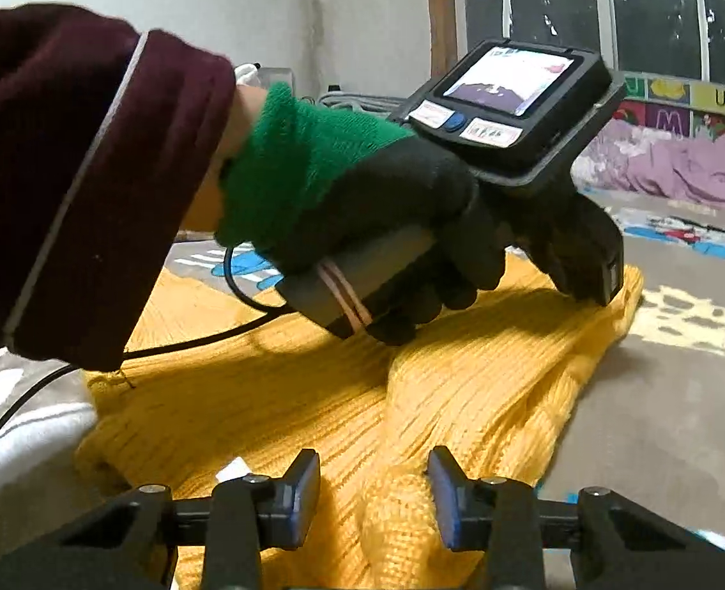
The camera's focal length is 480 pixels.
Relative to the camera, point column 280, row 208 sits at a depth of 17 centimetres.
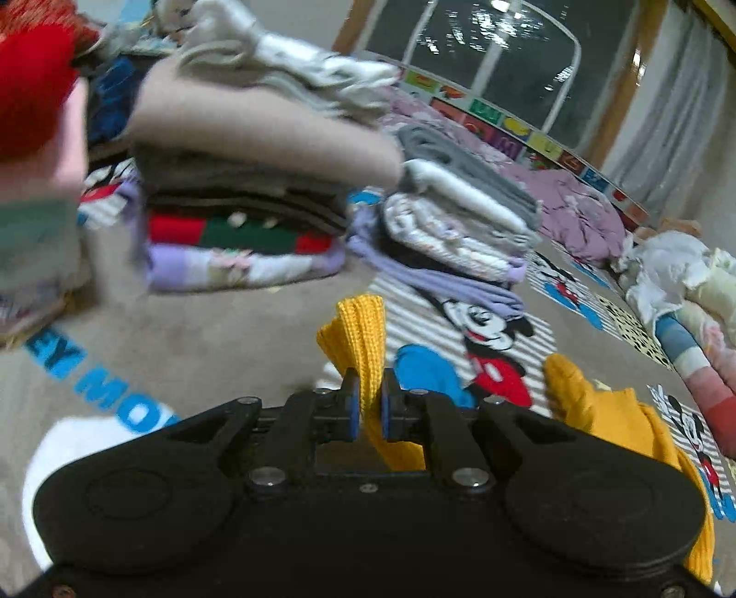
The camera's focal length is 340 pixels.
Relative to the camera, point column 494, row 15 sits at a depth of 121 centimetres.
